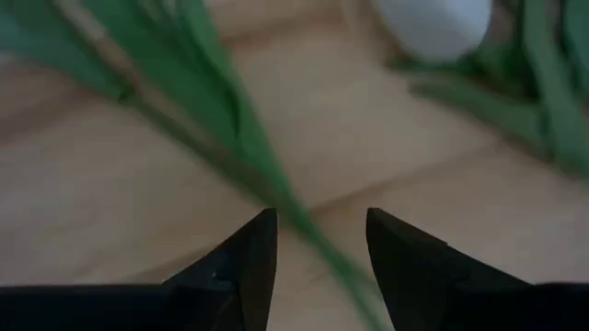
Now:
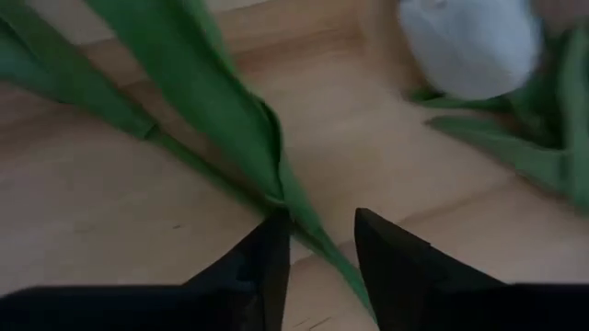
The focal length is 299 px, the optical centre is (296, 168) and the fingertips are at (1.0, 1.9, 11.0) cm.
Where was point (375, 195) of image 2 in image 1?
[360, 160]
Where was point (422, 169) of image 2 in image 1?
[407, 134]
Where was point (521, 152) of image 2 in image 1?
[501, 111]
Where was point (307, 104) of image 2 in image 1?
[294, 79]
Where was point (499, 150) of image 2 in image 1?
[478, 113]
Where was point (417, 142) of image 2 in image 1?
[401, 110]
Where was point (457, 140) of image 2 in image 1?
[440, 106]
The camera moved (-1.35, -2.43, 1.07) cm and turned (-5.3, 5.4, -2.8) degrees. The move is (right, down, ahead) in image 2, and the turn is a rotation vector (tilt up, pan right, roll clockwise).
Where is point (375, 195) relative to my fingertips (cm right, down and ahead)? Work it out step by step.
Match in image 1: (360, 160)
Lens distortion: small
Corrected for the turn = (360, 160) rotated by (5.3, -5.4, 2.8) degrees = (332, 135)
Parallax in y = 135 - 195 = -60 px
Pixels from centre = 135 - 168 = -33 px
Depth = (focal length * move down - pixels from centre * move ahead) / parallax = (299 * (-2.43) - (-33) * 1.07) / (-60) = (-726.57 - (-35.31)) / (-60) = -691.26 / (-60) = 11.5 cm
Right of the camera = (x - centre x) * depth / focal length = (375 - 296) * 11.5 / 299 = 3.0 cm
Down from the camera = (y - centre y) * depth / focal length = (195 - 168) * 11.5 / 299 = 1.0 cm
Offset = (right, down, depth) - fingertips = (3.0, 1.0, 11.5) - (1.0, 1.9, 11.0) = (2.0, -0.9, 0.5) cm
Would the fingertips close on that exact spot? maybe
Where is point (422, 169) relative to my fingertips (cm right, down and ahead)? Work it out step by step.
Match in image 1: (407, 134)
Lens distortion: small
Corrected for the turn = (407, 134) rotated by (5.3, -5.4, 2.8) degrees = (379, 112)
Parallax in y = 112 - 169 = -57 px
Pixels from centre = 112 - 168 = -56 px
Depth = (focal length * move down - pixels from centre * move ahead) / parallax = (299 * (-2.43) - (-56) * 1.07) / (-57) = (-726.57 - (-59.92)) / (-57) = -666.65 / (-57) = 11.7 cm
Right of the camera = (x - centre x) * depth / focal length = (422 - 296) * 11.7 / 299 = 4.9 cm
Down from the camera = (y - centre y) * depth / focal length = (169 - 168) * 11.7 / 299 = 0.0 cm
Offset = (right, down, depth) - fingertips = (4.9, 0.0, 11.7) - (1.0, 1.9, 11.0) = (3.9, -1.9, 0.7) cm
Would the fingertips close on that exact spot? maybe
